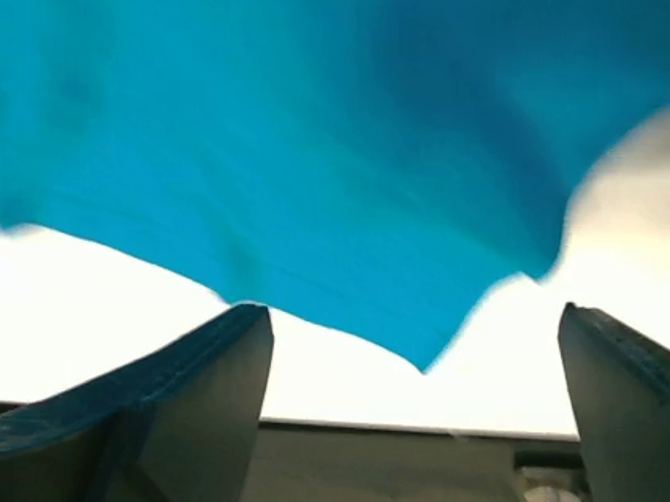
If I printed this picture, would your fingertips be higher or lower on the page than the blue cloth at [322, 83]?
lower
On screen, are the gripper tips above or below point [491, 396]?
above
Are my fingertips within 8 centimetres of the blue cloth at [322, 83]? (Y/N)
Y
